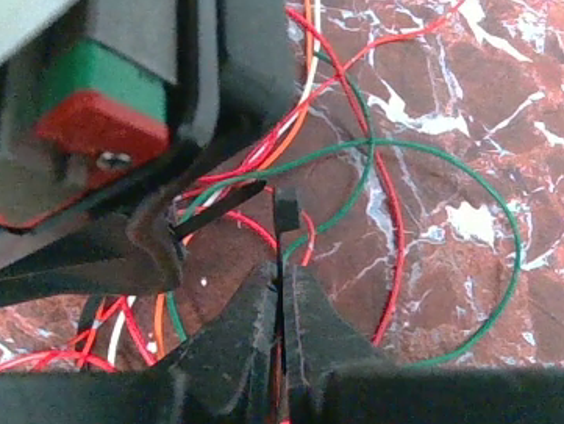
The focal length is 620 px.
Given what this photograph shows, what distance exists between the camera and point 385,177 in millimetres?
217

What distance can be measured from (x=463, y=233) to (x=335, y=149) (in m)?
0.056

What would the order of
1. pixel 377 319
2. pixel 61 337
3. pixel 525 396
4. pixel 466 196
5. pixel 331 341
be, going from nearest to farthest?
pixel 525 396 < pixel 331 341 < pixel 61 337 < pixel 377 319 < pixel 466 196

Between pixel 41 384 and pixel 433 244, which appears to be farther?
pixel 433 244

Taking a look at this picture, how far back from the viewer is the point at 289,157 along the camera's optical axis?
0.210 metres

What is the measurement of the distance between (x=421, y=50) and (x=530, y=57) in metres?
0.052

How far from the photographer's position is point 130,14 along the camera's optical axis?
42 millimetres

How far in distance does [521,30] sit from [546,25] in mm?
14

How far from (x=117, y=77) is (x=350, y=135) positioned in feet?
0.600

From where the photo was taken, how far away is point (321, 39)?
0.734ft

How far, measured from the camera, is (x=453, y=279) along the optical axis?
8.53 inches

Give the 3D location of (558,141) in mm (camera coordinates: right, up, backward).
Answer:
(112, 28, -246)

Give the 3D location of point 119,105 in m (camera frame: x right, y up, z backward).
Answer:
(-0.010, 0.007, -0.040)

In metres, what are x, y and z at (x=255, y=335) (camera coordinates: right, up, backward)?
(-0.004, -0.019, -0.096)

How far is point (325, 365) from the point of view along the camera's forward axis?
84 mm

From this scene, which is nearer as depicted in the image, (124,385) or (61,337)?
(124,385)

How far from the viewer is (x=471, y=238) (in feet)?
0.731

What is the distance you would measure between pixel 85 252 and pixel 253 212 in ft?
0.292

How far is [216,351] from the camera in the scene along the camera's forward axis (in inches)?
3.53

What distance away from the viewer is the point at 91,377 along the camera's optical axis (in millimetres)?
34

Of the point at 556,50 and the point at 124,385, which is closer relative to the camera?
the point at 124,385

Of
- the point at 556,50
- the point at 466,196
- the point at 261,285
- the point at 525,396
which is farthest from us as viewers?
the point at 556,50

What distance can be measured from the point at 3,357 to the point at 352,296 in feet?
0.350
